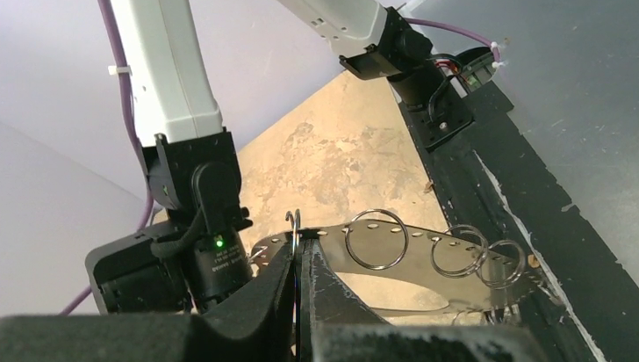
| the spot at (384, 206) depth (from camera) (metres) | 0.491 |
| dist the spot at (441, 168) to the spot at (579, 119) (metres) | 0.148 |
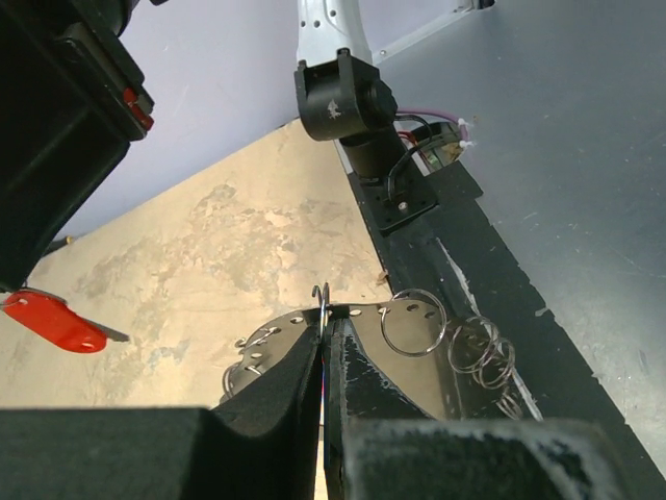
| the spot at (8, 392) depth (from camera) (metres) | 0.609 |
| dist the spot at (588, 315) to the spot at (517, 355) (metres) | 0.061 |
